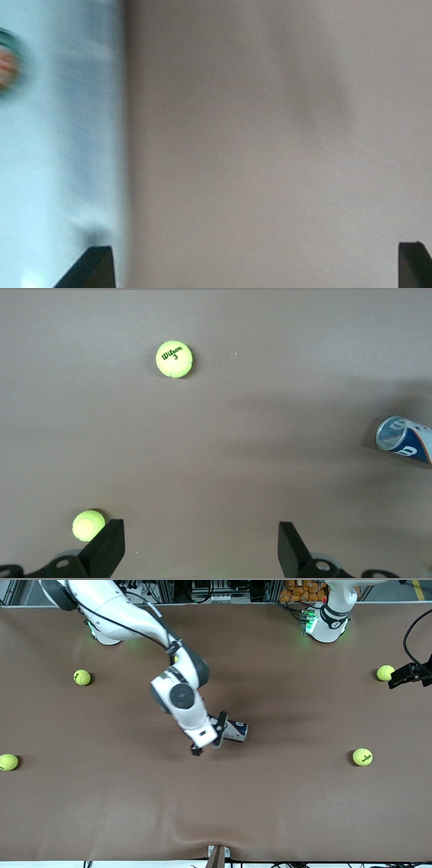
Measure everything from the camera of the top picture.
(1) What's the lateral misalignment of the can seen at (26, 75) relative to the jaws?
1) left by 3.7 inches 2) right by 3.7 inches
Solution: 1)
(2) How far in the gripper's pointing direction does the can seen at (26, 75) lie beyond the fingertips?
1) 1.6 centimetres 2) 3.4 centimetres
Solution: 2)
